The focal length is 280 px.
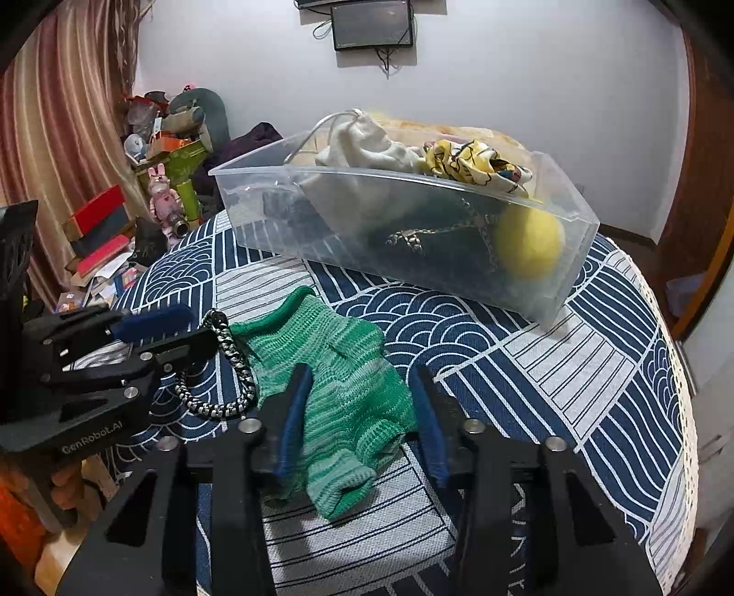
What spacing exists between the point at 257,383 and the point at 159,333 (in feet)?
0.260

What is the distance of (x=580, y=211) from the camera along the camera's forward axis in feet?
0.347

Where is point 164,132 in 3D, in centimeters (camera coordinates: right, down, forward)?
(-118.9, -105.9, 119.1)

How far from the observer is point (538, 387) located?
120 mm

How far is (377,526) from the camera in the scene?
0.273 ft

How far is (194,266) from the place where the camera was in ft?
0.715

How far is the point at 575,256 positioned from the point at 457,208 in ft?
0.222

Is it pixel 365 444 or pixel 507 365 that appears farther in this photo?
pixel 507 365

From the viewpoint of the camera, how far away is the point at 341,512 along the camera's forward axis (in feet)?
0.267

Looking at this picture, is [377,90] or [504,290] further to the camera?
[377,90]

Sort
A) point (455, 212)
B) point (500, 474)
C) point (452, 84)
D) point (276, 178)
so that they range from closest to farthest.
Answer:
point (500, 474), point (455, 212), point (276, 178), point (452, 84)

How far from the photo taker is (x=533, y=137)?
114.1cm

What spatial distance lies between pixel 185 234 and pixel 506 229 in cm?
101.3

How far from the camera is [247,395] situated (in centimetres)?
12.5

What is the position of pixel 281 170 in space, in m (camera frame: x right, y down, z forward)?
(-0.047, -0.082, 0.156)

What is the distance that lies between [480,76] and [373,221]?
1526 millimetres

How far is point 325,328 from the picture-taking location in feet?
0.427

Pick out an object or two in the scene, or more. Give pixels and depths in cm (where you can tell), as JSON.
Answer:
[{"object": "bed", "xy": [574, 367], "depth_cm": 12.4}, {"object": "clear bin", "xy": [413, 220]}, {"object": "green knit glove", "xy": [340, 390], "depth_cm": 10.1}]
